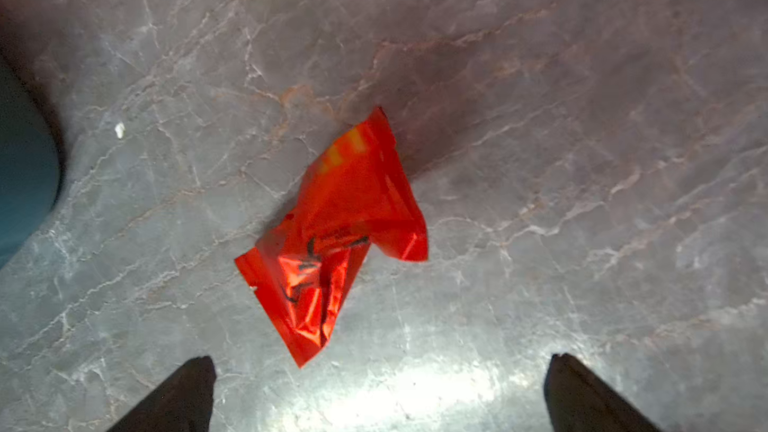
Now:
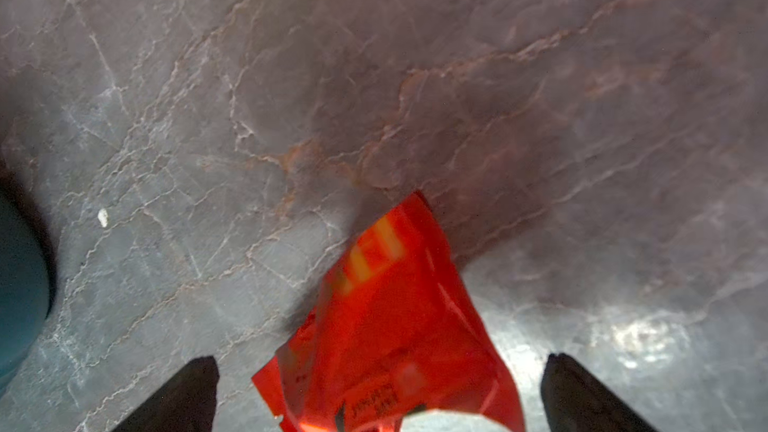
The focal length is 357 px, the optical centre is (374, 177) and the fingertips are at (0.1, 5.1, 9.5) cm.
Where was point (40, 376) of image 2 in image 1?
[28, 269]
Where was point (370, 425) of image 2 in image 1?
[331, 252]
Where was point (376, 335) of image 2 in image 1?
[340, 200]
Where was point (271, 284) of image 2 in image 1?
[258, 194]
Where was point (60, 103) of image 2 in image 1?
[99, 32]
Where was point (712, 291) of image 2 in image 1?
[564, 214]
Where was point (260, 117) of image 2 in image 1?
[268, 62]
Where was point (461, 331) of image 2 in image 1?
[397, 202]
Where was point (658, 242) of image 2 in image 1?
[533, 177]
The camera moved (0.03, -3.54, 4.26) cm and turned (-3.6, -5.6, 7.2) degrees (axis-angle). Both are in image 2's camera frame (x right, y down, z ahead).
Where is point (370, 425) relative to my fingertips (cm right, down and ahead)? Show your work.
Same point in image 1: (331, 252)
Lens distortion: small
With the camera's turn undone = (331, 252) rotated by (3.6, 5.6, -7.2) degrees = (374, 231)
Shift in y = 231 − 425 = -194 px
Pixels from centre = 231 − 177 = 54 px
Depth = (focal length × move down − pixels from centre × move ahead) ÷ shift = (357 × (-3.54) − 54 × 4.26) ÷ (-194) = (-1263.78 − 230.04) ÷ (-194) = -1493.82 ÷ (-194) = 7.7 cm
Right of the camera ≈ -0.1 cm
Down from the camera ≈ 5.0 cm
Offset = (right, down, depth) − fingertips = (-0.1, 5.0, 7.7) − (0.1, 5.1, 9.5) = (-0.2, -0.1, -1.8) cm
If I closed now, would that point be between the fingertips? yes
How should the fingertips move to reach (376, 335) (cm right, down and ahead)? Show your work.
Same point in image 1: (340, 200)
Lens distortion: small
With the camera's turn undone = (340, 200) rotated by (3.6, 5.6, -7.2) degrees = (377, 179)
Shift in y = 179 − 335 = -156 px
Pixels from centre = 179 − 177 = 2 px
Depth = (focal length × move down − pixels from centre × move ahead) ÷ shift = (357 × (-3.54) − 2 × 4.26) ÷ (-156) = (-1263.78 − 8.52) ÷ (-156) = -1272.3 ÷ (-156) = 8.2 cm
Right of the camera ≈ 0.0 cm
Down from the camera ≈ 3.4 cm
Offset = (right, down, depth) − fingertips = (0.0, 3.4, 8.2) − (0.1, 5.1, 9.5) = (-0.1, -1.7, -1.3) cm
If I closed now, would that point be between the fingertips? no
